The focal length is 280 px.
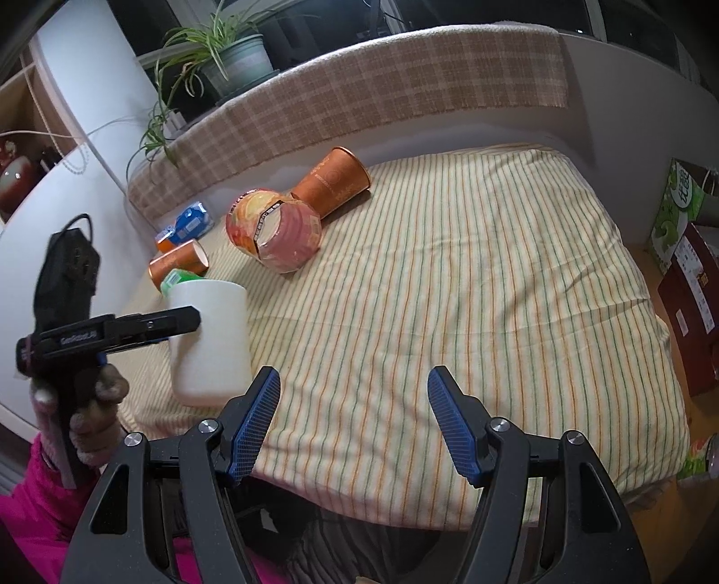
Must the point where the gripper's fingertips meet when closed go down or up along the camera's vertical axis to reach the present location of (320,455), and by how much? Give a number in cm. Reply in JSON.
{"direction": "down", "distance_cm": 7.1}

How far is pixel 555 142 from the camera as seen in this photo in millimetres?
296

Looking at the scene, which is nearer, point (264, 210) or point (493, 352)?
point (493, 352)

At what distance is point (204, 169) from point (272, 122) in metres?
0.19

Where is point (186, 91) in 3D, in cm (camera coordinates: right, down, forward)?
(-64.0, -79.3, 68.8)

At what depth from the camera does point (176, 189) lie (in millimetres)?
483

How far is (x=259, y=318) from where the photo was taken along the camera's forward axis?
0.903 ft

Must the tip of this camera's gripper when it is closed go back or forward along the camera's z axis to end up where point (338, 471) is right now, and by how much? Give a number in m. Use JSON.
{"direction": "forward", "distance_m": 0.029}

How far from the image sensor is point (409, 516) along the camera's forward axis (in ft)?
0.43

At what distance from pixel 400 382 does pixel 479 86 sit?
0.38 m

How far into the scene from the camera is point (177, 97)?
621 mm

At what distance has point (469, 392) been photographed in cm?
16.0

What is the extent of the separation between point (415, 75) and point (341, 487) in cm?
44.6

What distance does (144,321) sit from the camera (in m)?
0.14

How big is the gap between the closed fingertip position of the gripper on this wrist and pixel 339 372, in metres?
0.08

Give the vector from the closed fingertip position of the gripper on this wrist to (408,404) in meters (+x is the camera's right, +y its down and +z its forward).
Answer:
(0.035, 0.033, 0.042)

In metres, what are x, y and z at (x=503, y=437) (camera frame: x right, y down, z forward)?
(0.042, 0.039, 0.063)

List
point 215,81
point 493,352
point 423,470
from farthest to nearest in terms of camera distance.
1. point 215,81
2. point 493,352
3. point 423,470

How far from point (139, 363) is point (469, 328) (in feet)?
1.43

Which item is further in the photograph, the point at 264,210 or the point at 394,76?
the point at 394,76

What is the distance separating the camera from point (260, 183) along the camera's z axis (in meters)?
0.46

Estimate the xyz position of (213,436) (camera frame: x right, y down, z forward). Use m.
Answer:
(-0.041, 0.041, 0.067)

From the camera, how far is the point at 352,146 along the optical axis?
0.38 m

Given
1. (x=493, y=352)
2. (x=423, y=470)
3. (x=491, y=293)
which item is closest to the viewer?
(x=423, y=470)

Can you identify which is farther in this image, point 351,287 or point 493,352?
point 351,287

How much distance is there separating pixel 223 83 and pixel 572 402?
0.67m

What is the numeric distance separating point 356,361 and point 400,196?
211 millimetres
